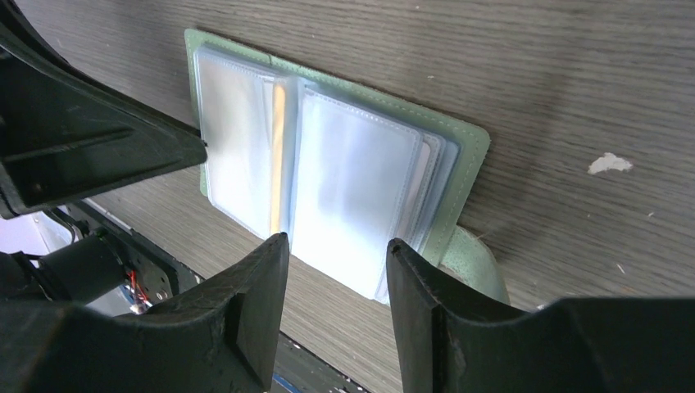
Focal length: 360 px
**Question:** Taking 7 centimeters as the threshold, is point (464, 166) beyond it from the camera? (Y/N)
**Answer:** Y.

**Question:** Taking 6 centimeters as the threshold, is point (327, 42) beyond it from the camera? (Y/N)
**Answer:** Y.

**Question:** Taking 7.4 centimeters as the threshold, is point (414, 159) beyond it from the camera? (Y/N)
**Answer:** Y.

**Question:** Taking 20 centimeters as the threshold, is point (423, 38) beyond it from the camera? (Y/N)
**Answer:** N.

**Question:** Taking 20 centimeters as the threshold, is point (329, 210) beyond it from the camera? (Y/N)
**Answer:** N.

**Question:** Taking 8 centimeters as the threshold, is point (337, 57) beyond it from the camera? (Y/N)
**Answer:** Y.

